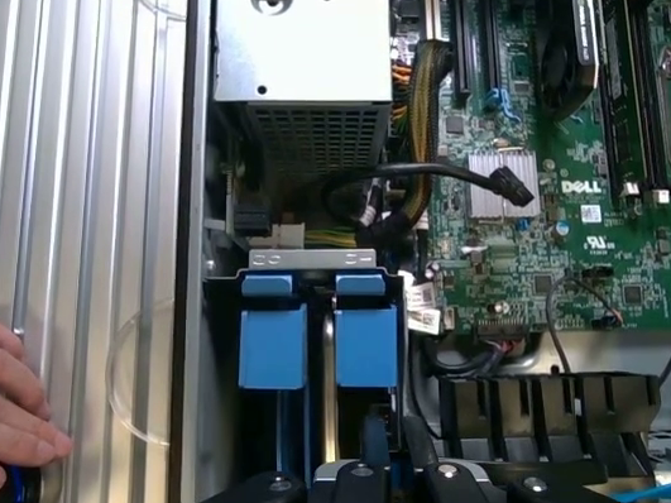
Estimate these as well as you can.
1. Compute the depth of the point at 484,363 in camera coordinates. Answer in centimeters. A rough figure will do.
30
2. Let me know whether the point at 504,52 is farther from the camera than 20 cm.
yes
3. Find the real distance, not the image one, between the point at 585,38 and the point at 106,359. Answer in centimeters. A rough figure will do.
35
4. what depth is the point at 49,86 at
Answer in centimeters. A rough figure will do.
36
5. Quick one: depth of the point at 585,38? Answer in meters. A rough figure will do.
0.26
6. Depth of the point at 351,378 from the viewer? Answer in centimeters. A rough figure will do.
17
